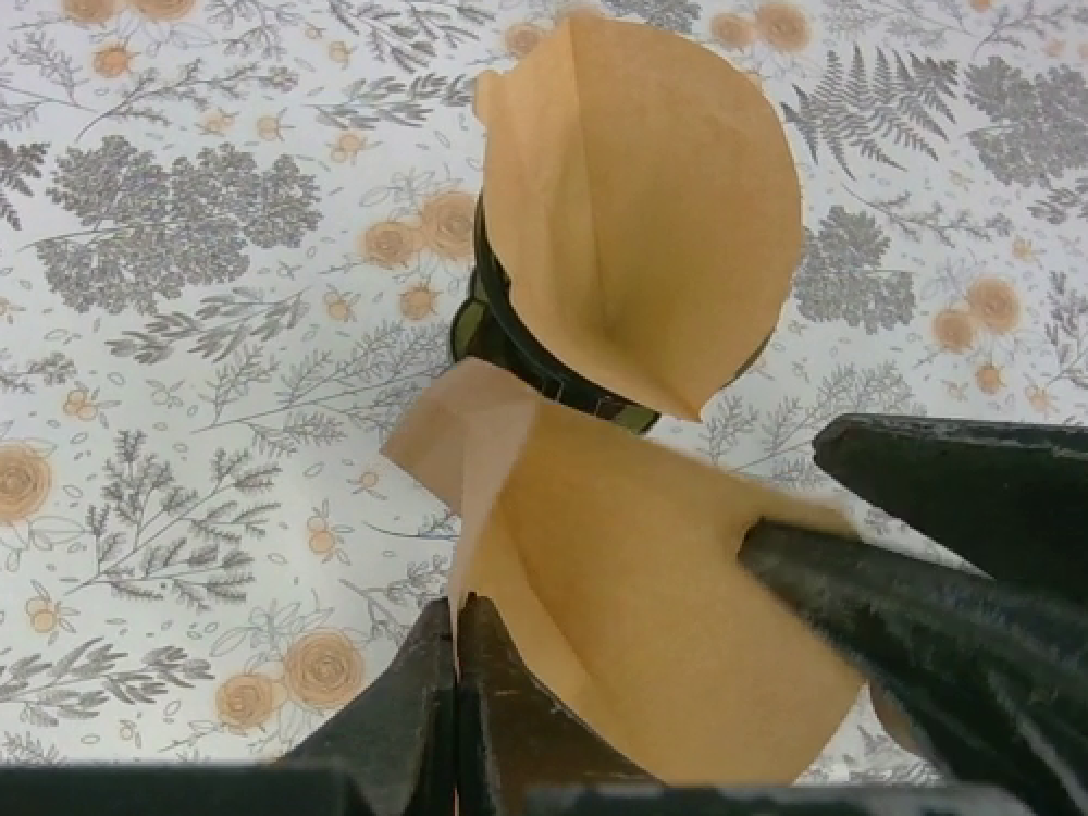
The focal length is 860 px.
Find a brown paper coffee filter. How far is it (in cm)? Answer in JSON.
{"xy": [643, 192], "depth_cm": 28.6}
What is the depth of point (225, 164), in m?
0.479
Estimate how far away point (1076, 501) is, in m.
0.125
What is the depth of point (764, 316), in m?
0.235
